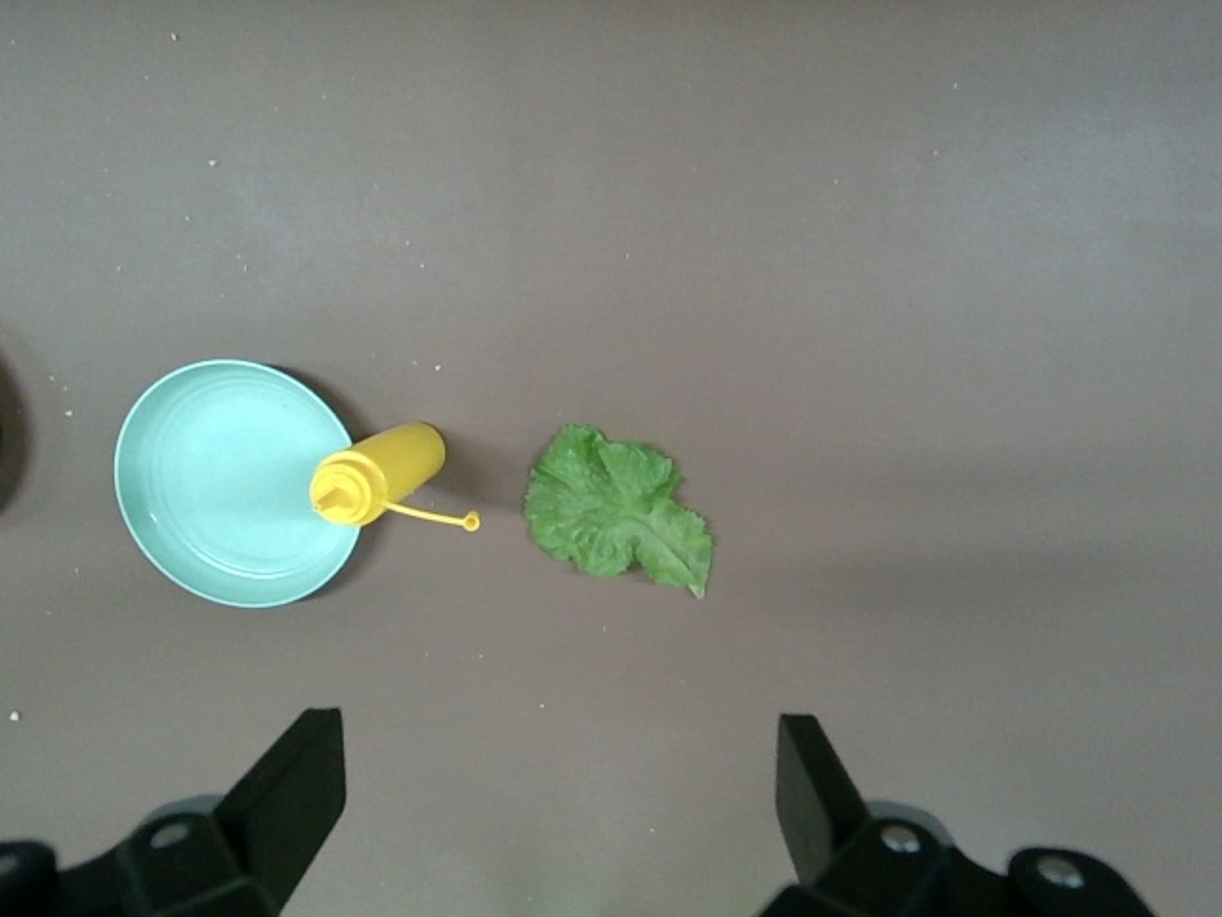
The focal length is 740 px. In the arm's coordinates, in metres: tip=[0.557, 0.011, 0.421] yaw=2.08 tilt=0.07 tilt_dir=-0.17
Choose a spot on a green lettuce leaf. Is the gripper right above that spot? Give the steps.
Green lettuce leaf: pixel (604, 514)
Going straight down, the gripper lands at: (620, 449)
Error right in the picture ≈ -0.013 m
Error up in the picture ≈ -0.052 m
Picture right, in the arm's axes = (cos(yaw), sin(yaw)) = (cos(2.08), sin(2.08)) = (-0.487, 0.873)
Picture up, in the arm's axes = (-sin(yaw), cos(yaw)) = (-0.873, -0.487)
Move = error right × picture right + error up × picture up = -0.013 × (-0.487, 0.873) + (-0.052) × (-0.873, -0.487) = (0.052, 0.014) m
New position = tip + move = (0.557, 0.011) + (0.052, 0.014) = (0.609, 0.025) m
Length of the move = √(0.052² + 0.014²) = 0.054 m
Lined up (within 0.02 m)? 0.054 ≥ 0.02, so no
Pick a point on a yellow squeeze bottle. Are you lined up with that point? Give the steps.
Yellow squeeze bottle: pixel (363, 482)
Going straight down, the gripper lands at: (620, 449)
Error right in the picture ≈ -0.149 m
Error up in the picture ≈ 0.001 m
Picture right, in the arm's axes = (cos(yaw), sin(yaw)) = (cos(2.08), sin(2.08)) = (-0.487, 0.873)
Picture up, in the arm's axes = (-sin(yaw), cos(yaw)) = (-0.873, -0.487)
Move = error right × picture right + error up × picture up = -0.149 × (-0.487, 0.873) + 0.001 × (-0.873, -0.487) = (0.072, -0.131) m
New position = tip + move = (0.557, 0.011) + (0.072, -0.131) = (0.629, -0.120) m
Length of the move = √(0.072² + (-0.131)²) = 0.149 m
Lined up (within 0.02 m)? 0.149 ≥ 0.02, so no
